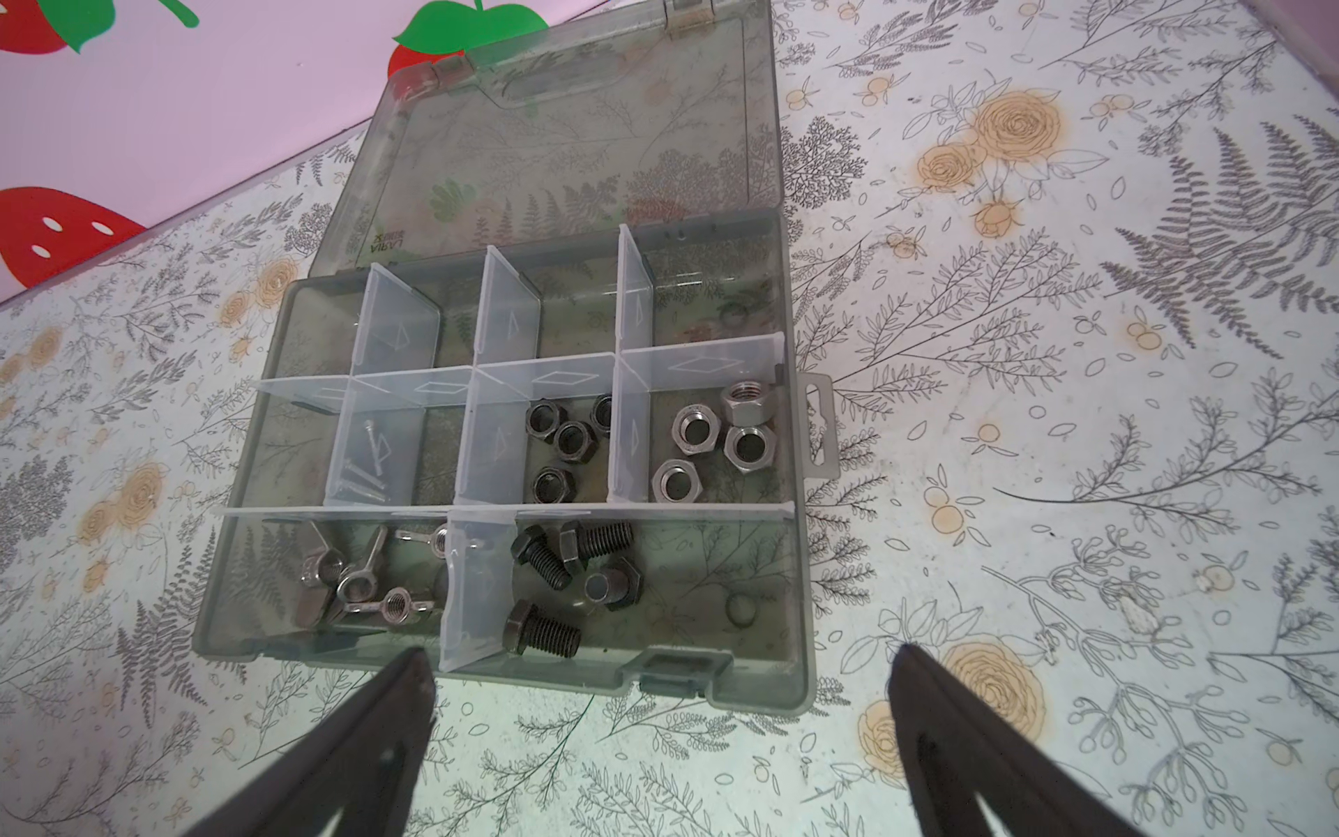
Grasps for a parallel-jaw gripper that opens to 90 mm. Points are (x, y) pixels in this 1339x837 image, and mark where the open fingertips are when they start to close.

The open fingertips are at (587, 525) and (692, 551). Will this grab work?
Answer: No

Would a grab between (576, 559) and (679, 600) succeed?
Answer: Yes

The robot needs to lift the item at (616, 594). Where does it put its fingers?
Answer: [[583, 589], [666, 578]]

